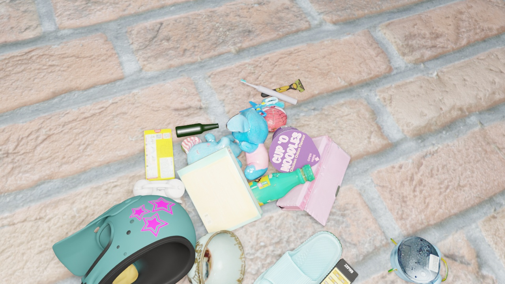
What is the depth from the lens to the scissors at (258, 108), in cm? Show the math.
Opposite edges: (239, 111), (282, 103)
Physical span across the line of sight ≈ 13.1 cm
Span in pixels = √((282 - 239)² + (111 - 103)²) = 44 px
Focal length ≈ 360 px
Depth = focal length · physical span / span in pixels = 360 · 13.1 / 44 = 107.2 cm
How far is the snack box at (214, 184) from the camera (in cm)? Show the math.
Opposite edges: (202, 158), (237, 228)
Physical span across the line of sight ≈ 19.5 cm
Span in pixels = √((237 - 202)² + (228 - 158)²) = 78 px
Depth = focal length · physical span / span in pixels = 360 · 19.5 / 78 = 90.0 cm
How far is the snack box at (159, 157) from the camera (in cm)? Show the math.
Opposite edges: (157, 129), (160, 180)
Physical span across the line of sight ≈ 13.9 cm
Span in pixels = √((160 - 157)² + (180 - 129)²) = 51 px
Depth = focal length · physical span / span in pixels = 360 · 13.9 / 51 = 98.1 cm
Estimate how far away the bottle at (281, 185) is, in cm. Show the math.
Opposite edges: (253, 195), (311, 169)
Physical span across the line of sight ≈ 16.3 cm
Span in pixels = √((311 - 253)² + (195 - 169)²) = 64 px
Depth = focal length · physical span / span in pixels = 360 · 16.3 / 64 = 91.7 cm
